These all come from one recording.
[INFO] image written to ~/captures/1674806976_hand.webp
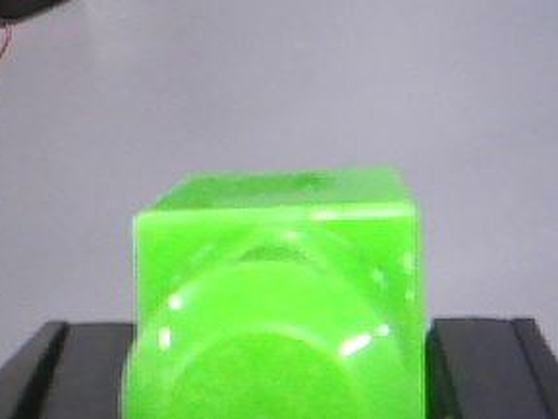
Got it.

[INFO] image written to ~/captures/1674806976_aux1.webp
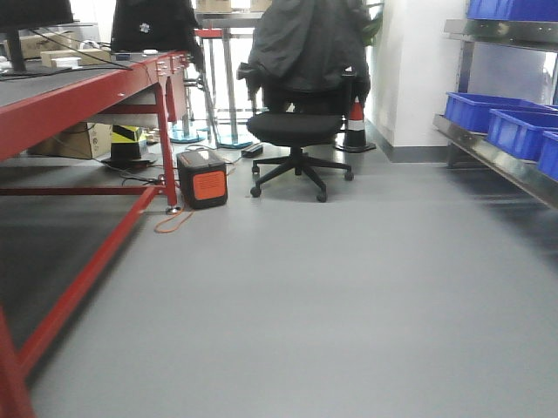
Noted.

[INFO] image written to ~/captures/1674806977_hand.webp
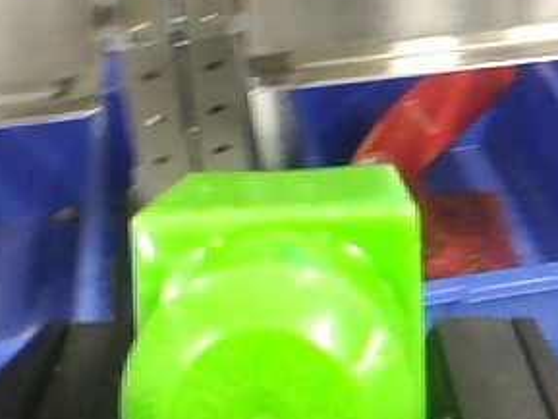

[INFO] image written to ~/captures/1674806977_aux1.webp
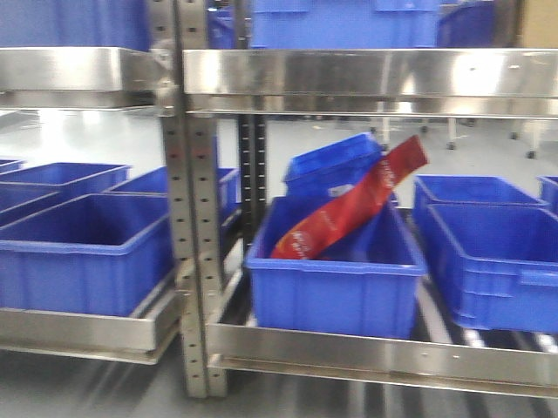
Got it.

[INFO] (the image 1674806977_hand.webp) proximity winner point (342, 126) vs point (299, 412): point (299, 412)
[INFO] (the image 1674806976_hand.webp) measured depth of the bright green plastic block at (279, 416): 0.3 feet
